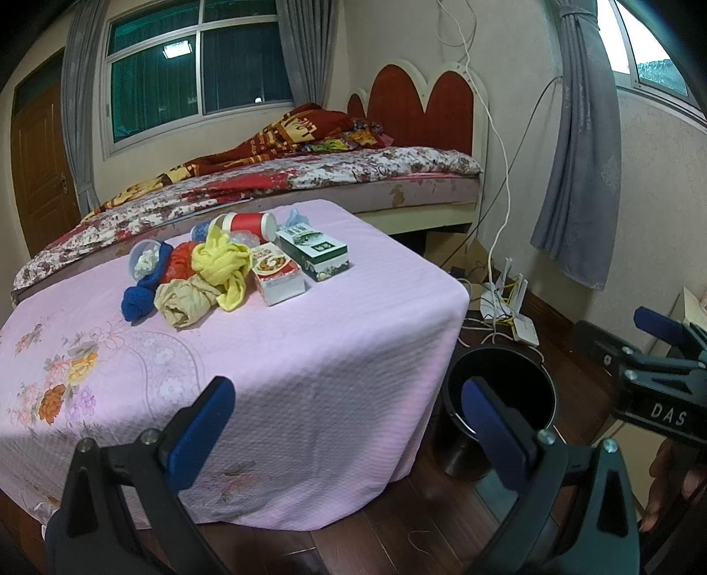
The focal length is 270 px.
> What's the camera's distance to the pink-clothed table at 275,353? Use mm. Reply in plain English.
From the viewpoint of this photo, the pink-clothed table at 275,353 is 252 mm away.
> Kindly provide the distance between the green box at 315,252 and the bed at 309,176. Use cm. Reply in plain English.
Taking depth into account, the green box at 315,252 and the bed at 309,176 are 49.5 cm apart.
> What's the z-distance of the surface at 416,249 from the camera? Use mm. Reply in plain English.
From where the picture was taken, the surface at 416,249 is about 1200 mm away.
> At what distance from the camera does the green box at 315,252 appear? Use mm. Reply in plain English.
The camera is separated from the green box at 315,252 by 338 mm.
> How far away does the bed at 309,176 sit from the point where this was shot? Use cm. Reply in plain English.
Seen from the camera, the bed at 309,176 lies at a depth of 72.5 cm.
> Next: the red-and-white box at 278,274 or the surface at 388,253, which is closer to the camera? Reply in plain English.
Between the red-and-white box at 278,274 and the surface at 388,253, the lens is nearest to the red-and-white box at 278,274.
